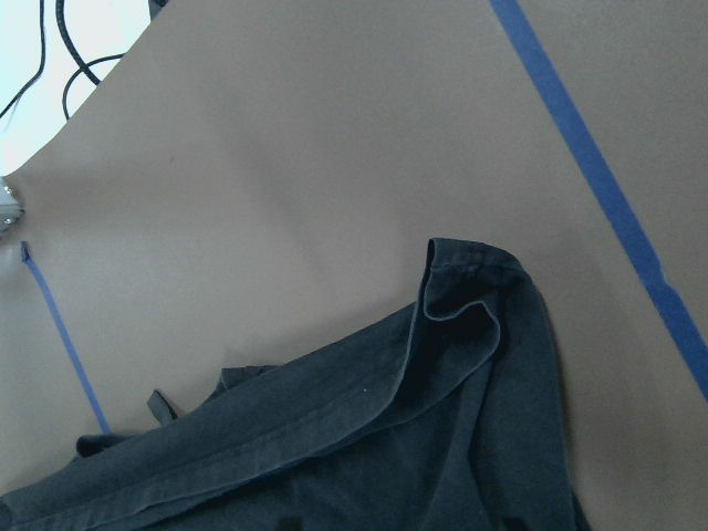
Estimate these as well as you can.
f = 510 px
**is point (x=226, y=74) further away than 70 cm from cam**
no

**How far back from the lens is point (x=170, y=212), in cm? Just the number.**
35.7

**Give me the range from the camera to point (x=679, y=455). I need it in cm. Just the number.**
22.6

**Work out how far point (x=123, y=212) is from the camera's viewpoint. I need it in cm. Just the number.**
38.1

